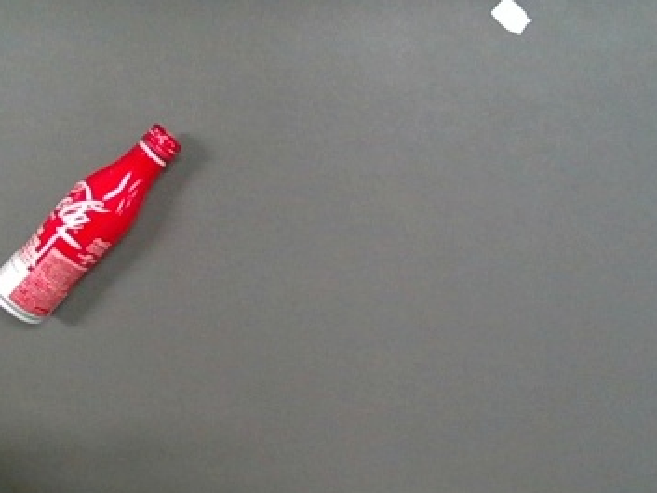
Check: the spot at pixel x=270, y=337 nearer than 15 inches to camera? No
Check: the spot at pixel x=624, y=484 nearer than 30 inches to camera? Yes
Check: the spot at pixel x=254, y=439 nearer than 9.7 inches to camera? No
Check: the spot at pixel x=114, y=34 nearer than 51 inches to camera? Yes
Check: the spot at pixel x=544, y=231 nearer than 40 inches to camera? Yes
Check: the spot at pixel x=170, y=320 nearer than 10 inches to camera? No
